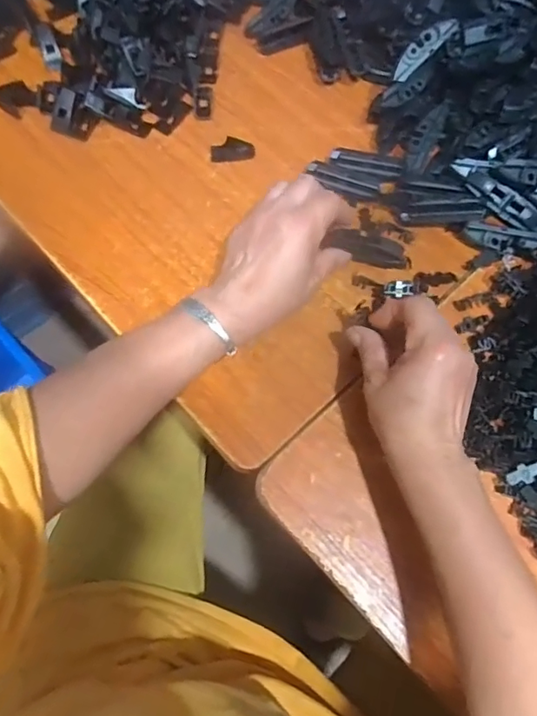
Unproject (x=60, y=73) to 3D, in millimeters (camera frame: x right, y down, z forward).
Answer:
(-211, -289, 524)

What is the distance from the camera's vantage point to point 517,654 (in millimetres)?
286

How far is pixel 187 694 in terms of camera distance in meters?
0.342

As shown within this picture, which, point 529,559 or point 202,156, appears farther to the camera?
point 202,156

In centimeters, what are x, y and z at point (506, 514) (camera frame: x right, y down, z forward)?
(18.2, 12.0, 39.6)

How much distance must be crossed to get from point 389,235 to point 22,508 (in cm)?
36.9

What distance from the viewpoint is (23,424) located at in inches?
11.88

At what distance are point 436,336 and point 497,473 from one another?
0.447 ft

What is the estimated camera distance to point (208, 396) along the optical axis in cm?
42.0

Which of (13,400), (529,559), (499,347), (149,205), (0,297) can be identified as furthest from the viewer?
(0,297)

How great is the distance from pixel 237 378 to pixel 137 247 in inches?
5.97

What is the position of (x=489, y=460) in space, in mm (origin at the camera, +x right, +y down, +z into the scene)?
(172, 79, 401)

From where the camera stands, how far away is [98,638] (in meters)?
0.429

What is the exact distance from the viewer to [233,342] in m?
0.380

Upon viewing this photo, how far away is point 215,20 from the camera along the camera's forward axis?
564 millimetres

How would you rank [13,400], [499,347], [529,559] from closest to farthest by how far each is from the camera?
1. [13,400]
2. [529,559]
3. [499,347]

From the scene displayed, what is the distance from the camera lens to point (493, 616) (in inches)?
11.68

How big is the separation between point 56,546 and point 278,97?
1.588 ft

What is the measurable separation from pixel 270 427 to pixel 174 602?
0.205 m

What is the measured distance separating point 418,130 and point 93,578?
493 mm

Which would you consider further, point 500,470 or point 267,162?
point 267,162

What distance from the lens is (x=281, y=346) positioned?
43.9cm

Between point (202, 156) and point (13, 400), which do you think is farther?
point (202, 156)
